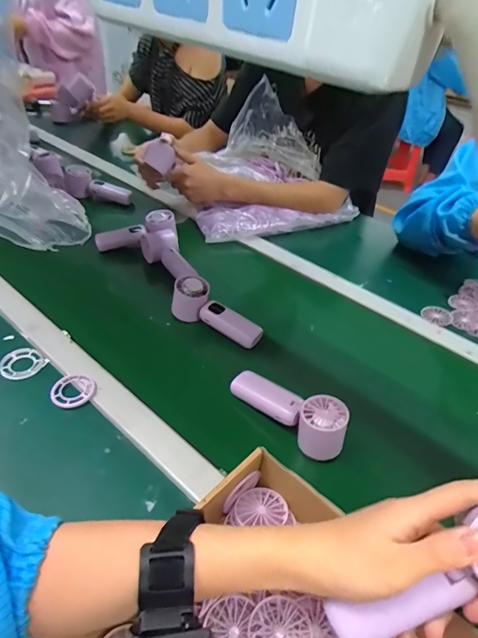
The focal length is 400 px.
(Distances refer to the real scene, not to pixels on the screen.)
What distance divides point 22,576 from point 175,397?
2.755 feet

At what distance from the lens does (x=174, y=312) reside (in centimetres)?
63.1

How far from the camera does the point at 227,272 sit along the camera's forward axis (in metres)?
1.058

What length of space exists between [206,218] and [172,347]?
324 mm

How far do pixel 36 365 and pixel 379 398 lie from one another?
3.213 ft

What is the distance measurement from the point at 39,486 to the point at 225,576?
25.9 centimetres

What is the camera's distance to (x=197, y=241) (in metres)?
0.908

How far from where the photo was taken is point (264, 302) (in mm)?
1237

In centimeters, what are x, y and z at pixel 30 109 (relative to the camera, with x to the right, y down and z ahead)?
(-71.2, -71.4, 140.6)

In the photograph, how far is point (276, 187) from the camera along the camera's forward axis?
95.3 centimetres

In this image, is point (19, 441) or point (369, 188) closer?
point (19, 441)

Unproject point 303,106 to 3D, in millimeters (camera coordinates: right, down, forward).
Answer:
(156, -513, 990)

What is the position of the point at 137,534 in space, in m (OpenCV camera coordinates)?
(-0.068, 0.145, 0.263)

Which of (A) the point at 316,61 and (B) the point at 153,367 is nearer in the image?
(A) the point at 316,61

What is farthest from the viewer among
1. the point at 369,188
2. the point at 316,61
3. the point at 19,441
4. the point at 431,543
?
the point at 369,188

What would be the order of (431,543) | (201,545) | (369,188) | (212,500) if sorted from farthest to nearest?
(369,188) > (212,500) > (201,545) > (431,543)

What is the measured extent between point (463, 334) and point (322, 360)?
58.5 cm

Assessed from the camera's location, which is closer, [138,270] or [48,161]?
[138,270]

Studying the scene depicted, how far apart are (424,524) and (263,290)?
1.002m

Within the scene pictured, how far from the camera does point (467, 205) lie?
71.7cm

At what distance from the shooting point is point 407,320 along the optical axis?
2.243 feet

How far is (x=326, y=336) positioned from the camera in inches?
47.83

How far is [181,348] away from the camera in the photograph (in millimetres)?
1005
